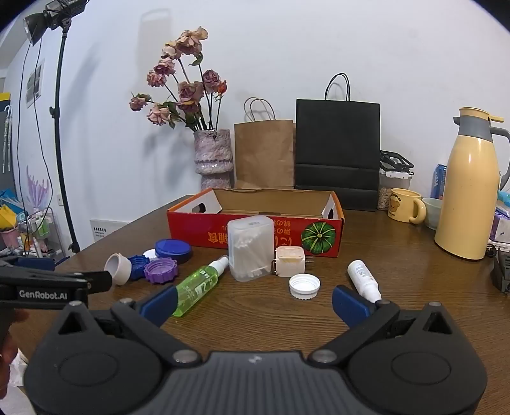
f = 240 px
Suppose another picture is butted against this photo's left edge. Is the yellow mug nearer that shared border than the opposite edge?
no

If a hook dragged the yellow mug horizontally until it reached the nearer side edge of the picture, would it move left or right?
right

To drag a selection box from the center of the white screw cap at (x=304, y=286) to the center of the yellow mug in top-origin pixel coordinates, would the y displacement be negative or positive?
negative

